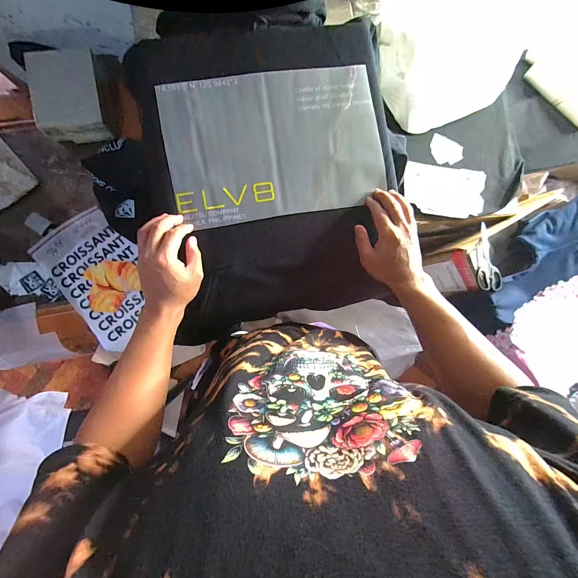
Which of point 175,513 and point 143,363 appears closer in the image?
point 175,513

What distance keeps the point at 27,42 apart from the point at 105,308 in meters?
0.642

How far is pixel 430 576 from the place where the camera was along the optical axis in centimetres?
12.7

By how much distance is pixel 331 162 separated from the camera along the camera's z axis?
463 millimetres

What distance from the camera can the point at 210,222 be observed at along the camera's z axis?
0.445 m

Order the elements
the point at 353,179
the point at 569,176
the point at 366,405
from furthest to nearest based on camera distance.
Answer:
the point at 569,176 → the point at 353,179 → the point at 366,405

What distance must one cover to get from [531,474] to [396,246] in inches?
11.85

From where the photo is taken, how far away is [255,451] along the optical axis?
19.2 centimetres

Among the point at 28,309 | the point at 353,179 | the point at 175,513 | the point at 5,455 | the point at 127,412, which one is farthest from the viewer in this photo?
the point at 28,309

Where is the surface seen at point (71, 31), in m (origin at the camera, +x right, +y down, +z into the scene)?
(-0.514, -0.607, 0.657)

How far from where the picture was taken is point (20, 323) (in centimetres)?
73.4

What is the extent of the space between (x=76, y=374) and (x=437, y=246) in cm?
155.0

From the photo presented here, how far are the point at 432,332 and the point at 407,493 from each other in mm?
270

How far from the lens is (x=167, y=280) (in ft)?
1.263

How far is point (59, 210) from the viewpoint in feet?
2.569

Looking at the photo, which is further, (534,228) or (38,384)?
(38,384)

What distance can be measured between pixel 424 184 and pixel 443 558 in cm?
79.1

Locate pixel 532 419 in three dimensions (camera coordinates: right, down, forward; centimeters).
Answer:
(23.1, 12.4, 26.4)

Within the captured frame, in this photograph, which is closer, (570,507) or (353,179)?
(570,507)

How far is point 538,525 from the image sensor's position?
140 mm

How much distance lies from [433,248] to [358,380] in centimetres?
73.4

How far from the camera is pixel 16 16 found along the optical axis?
611mm

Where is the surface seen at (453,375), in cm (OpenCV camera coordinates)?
(21.5, 11.3, 36.3)
